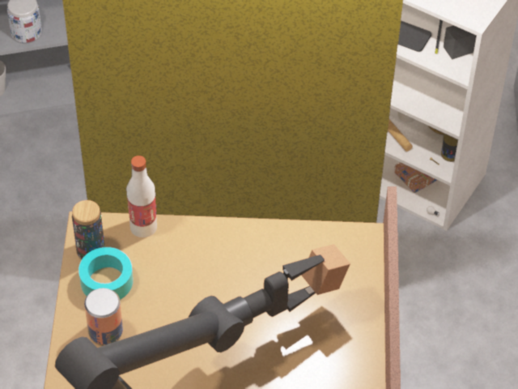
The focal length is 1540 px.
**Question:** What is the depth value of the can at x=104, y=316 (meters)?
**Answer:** 3.17 meters

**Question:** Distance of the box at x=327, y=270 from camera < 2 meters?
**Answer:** no

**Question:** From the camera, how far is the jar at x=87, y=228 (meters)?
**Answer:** 3.28 meters

